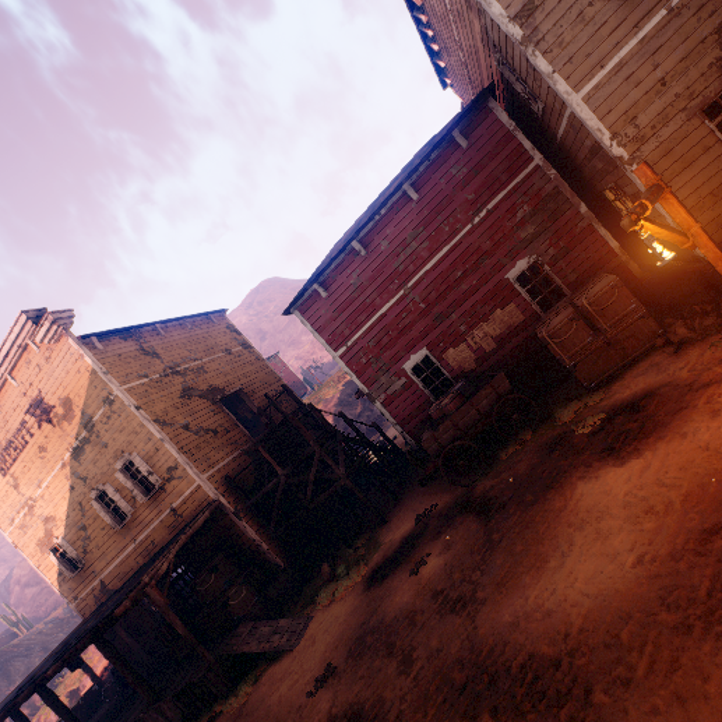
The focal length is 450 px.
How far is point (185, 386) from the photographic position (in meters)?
17.3

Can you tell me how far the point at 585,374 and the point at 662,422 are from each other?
3.37 m

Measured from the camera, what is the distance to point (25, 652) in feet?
150

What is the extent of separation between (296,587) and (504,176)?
1392cm

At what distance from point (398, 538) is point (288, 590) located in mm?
4946

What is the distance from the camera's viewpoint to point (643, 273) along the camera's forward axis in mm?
11232

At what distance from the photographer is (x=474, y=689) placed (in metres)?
5.15

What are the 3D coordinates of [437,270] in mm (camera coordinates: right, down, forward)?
(2241, -2556, 12908)

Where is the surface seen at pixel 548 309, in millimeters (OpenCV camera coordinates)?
(5337, -1428, 12531)

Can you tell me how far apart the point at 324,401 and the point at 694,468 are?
1401 inches

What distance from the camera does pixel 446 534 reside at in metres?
9.63

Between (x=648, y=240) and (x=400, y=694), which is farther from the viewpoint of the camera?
(x=400, y=694)

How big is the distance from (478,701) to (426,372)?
9.84m

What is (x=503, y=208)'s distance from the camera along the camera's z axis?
39.4ft

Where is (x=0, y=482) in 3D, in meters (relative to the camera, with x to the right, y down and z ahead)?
(-14.22, 4.89, 18.18)

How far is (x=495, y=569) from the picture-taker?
7.02 metres

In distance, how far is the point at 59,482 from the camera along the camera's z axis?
56.0 ft

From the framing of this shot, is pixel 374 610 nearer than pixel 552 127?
Yes

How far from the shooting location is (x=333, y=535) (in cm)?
1740

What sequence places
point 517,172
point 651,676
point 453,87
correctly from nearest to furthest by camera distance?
point 651,676, point 517,172, point 453,87

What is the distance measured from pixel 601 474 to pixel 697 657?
369 cm

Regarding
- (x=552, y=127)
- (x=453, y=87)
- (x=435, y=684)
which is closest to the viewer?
(x=435, y=684)
